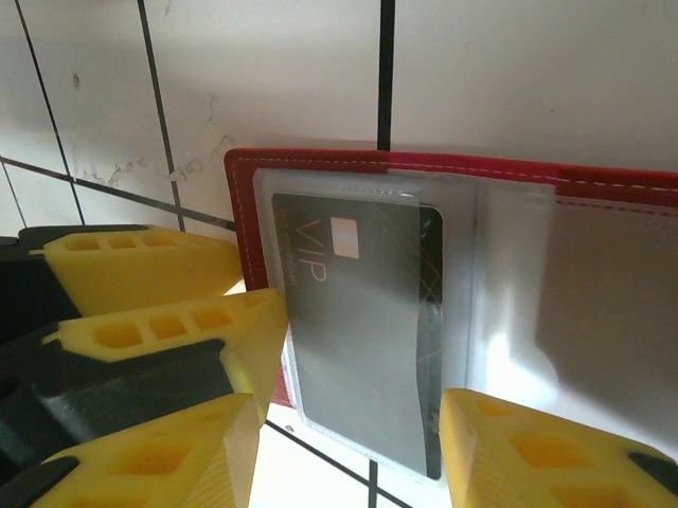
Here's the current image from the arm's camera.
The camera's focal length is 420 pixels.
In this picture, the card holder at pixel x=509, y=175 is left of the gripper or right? right
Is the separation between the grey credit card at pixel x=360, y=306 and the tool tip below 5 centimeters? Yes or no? Yes.
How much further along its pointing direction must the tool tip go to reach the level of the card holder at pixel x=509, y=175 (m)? 0.024
